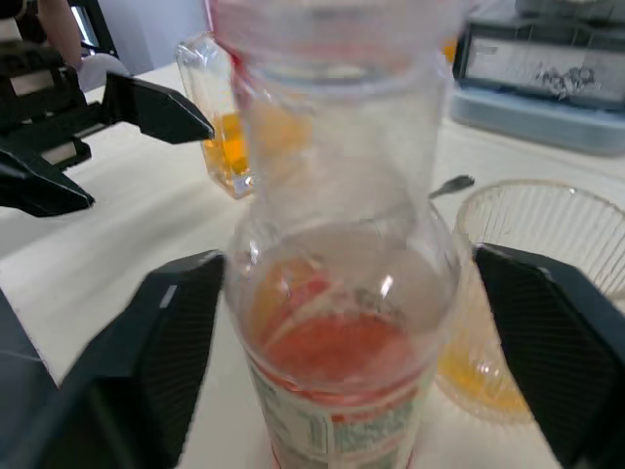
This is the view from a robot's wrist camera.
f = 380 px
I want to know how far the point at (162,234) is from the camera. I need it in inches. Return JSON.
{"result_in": 11.8}

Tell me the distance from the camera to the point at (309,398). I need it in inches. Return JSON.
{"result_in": 3.6}

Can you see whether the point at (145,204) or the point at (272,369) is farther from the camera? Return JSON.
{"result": "point at (145,204)"}

